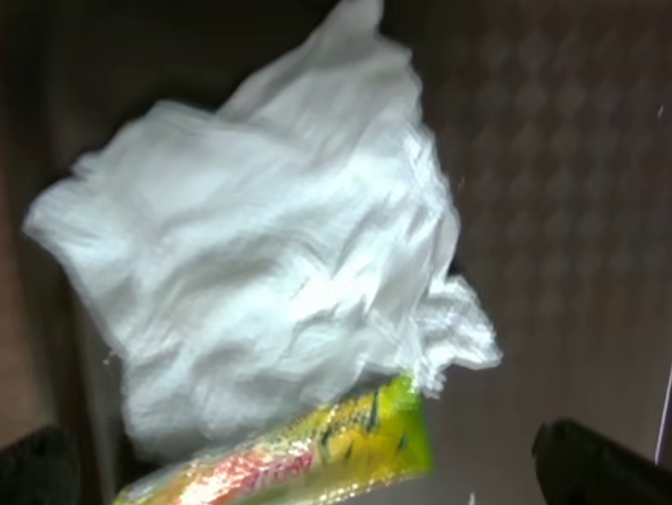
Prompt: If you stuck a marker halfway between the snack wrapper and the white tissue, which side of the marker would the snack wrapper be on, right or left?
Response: right

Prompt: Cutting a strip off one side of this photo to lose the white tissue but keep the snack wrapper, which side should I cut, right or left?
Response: left

